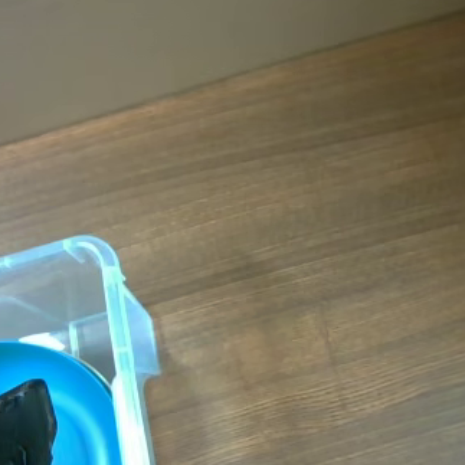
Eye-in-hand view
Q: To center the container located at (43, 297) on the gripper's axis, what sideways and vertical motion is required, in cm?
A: It's 19.6 centimetres left and 12.8 centimetres down in the gripper's frame.
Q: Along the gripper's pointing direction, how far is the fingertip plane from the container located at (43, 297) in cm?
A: The container located at (43, 297): 24.1 centimetres.
